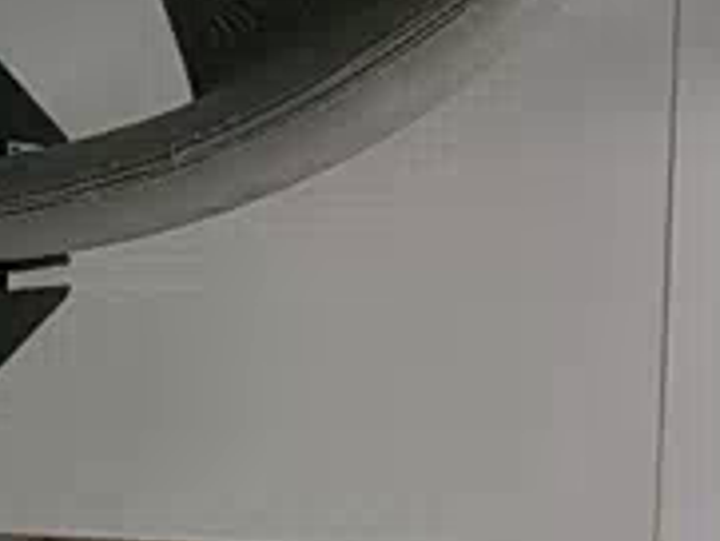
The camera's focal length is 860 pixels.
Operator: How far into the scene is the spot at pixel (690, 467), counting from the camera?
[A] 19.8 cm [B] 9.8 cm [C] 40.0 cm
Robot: C
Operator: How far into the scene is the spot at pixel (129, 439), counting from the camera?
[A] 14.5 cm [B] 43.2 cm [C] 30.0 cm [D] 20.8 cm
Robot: B
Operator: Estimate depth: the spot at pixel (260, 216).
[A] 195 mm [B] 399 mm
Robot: B
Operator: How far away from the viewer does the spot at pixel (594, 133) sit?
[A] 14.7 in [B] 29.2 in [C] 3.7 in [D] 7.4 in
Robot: A
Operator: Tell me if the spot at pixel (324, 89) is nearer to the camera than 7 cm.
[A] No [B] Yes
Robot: A
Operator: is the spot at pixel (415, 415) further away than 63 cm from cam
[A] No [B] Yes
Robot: A
